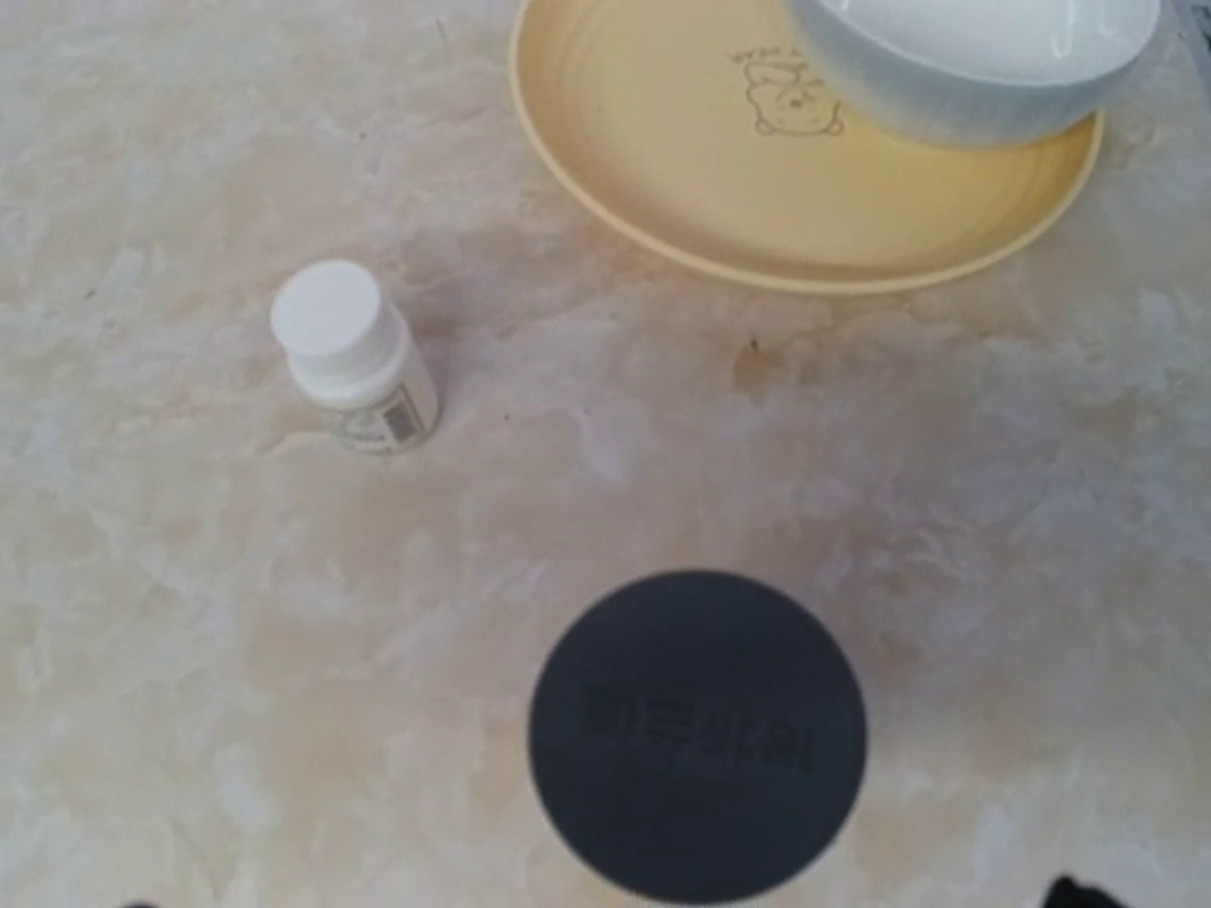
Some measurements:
In this image, is the small white bottle narrower than 5 centimeters? Format: JSON
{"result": true}
Depth comparison between the small white bottle and the lid located at (x=701, y=717): which is farther? Format: JSON
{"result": "small white bottle"}
How much distance lies between the small white bottle located at (x=347, y=341) and the lid located at (x=701, y=717), point to point? I need it in cm. No need to be exact. Format: JSON
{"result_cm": 13}
